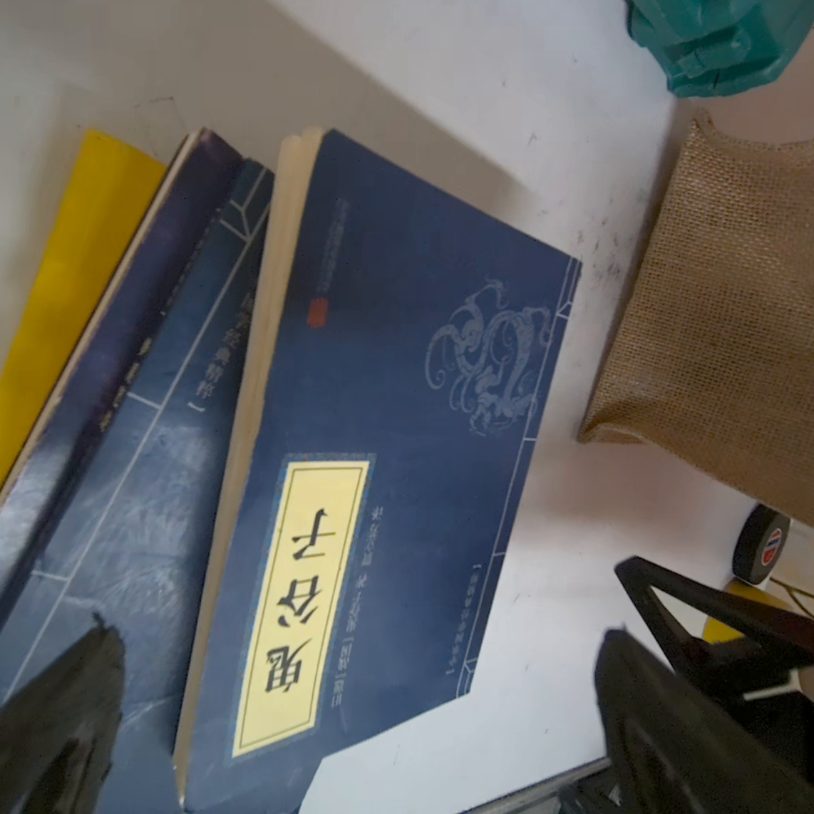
Query: how big is the yellow title label lengthwise
Reply in plain English.
Result: Roughly 9.3 cm at its longest.
